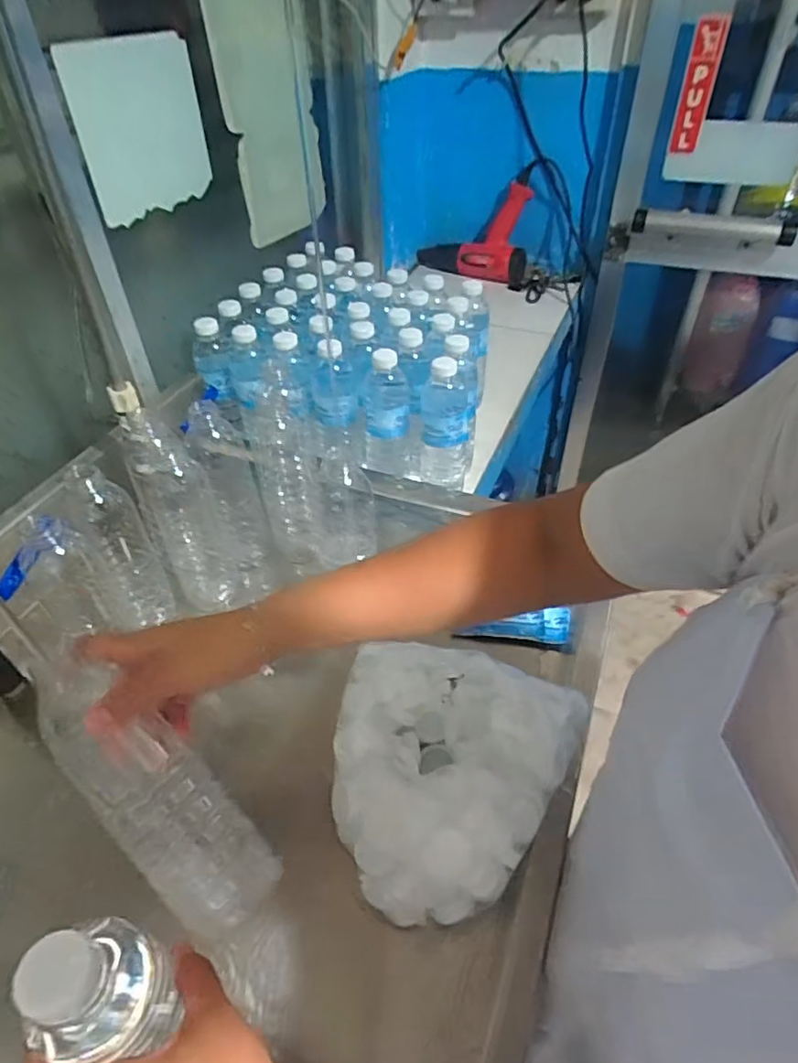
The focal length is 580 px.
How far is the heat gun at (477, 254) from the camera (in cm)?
136.8
